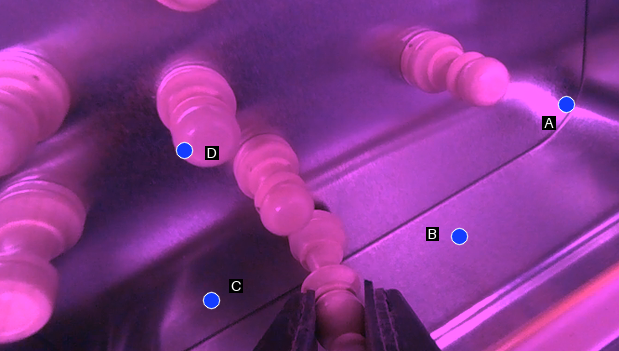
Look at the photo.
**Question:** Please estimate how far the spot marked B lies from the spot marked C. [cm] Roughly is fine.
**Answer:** 8

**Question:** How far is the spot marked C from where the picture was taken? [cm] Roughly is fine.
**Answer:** 12

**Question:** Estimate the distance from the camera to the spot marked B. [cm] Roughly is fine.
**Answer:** 12

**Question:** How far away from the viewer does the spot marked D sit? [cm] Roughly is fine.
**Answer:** 7

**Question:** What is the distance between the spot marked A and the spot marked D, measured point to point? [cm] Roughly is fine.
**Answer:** 13

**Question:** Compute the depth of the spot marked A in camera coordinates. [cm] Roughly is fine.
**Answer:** 13

